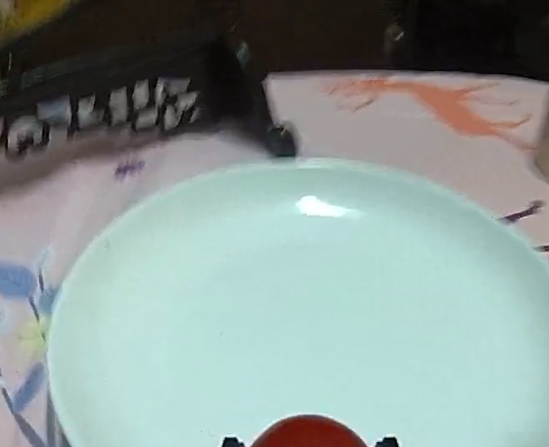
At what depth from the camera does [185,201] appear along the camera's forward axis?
299 mm

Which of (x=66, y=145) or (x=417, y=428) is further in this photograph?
(x=66, y=145)

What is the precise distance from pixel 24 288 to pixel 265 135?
22.1 centimetres

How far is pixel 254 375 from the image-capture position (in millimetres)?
226

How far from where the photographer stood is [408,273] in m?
0.284

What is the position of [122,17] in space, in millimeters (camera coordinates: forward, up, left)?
(992, 446, 319)

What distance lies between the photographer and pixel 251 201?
315mm

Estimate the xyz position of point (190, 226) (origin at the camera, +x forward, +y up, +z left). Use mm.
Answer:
(294, -1, 49)

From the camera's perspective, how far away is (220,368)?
0.229 metres

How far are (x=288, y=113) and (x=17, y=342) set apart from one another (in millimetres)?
322

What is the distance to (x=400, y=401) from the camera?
0.213 m

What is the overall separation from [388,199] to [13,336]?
0.236 m

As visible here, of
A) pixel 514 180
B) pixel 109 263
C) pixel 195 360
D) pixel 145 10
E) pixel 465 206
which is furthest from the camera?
pixel 145 10

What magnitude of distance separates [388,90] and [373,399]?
40.4 cm

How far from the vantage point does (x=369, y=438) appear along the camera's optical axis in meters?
0.198

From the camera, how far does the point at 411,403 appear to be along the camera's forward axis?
21.3cm

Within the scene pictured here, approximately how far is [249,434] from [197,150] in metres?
0.269

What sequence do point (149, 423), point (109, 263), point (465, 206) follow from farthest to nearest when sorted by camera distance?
point (465, 206), point (109, 263), point (149, 423)

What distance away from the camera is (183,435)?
0.198m

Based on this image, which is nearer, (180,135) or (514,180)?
(514,180)

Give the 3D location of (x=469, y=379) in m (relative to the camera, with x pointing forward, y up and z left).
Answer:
(0.222, -0.072, -0.093)

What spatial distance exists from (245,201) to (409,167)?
0.154 m

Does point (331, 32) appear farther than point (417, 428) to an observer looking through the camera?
Yes
